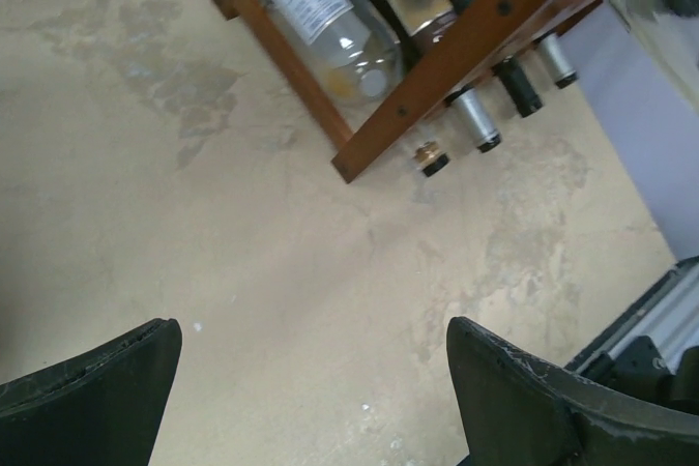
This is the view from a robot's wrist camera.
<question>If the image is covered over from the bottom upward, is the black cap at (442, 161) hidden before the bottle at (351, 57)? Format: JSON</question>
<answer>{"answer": "yes"}</answer>
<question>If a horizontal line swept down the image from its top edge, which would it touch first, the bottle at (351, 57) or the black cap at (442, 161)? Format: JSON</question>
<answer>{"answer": "the bottle"}</answer>
